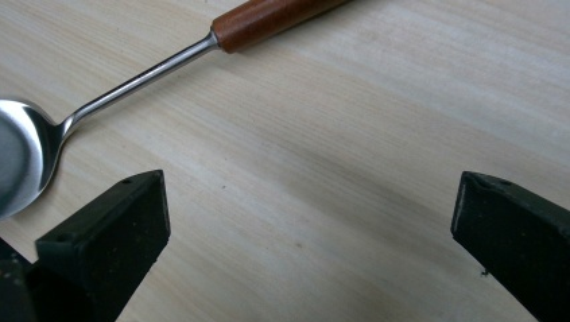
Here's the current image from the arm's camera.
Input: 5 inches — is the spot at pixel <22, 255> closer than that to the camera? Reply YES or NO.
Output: NO
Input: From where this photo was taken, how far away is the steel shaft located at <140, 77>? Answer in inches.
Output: 6.2 inches.
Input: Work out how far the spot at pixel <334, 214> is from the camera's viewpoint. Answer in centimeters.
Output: Roughly 14.2 centimeters from the viewpoint.
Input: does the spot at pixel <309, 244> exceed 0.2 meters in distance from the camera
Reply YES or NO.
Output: NO
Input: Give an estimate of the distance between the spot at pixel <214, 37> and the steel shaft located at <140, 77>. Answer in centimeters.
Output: I'd say 4.8 centimeters.
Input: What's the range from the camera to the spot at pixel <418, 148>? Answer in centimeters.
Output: That's 13.2 centimeters.
